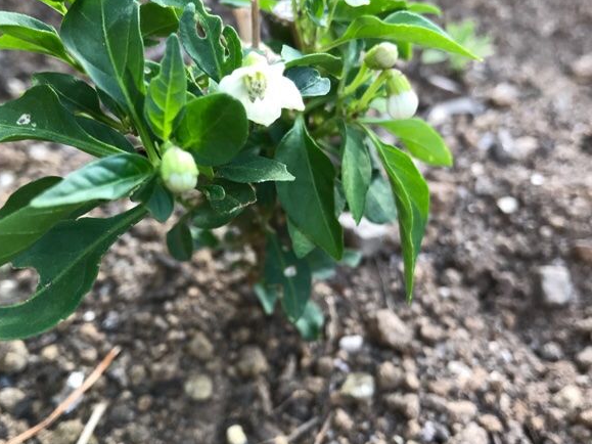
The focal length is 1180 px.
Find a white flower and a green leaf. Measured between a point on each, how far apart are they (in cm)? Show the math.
White flower: pixel (262, 89), depth ≈ 30.9 cm
Green leaf: pixel (31, 124), depth ≈ 32.1 cm
Difference across the image ≈ 6.4 cm
Depth difference = 32.1 - 30.9 = 1.2 cm
Straight-line distance = √(difference across the image² + depth difference²) = √(6.4² + 1.2²) = 6.5 cm
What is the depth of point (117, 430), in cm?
39.4
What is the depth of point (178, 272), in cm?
43.4
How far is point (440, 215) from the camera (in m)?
0.461
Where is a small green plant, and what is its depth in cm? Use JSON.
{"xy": [464, 40], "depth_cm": 54.1}
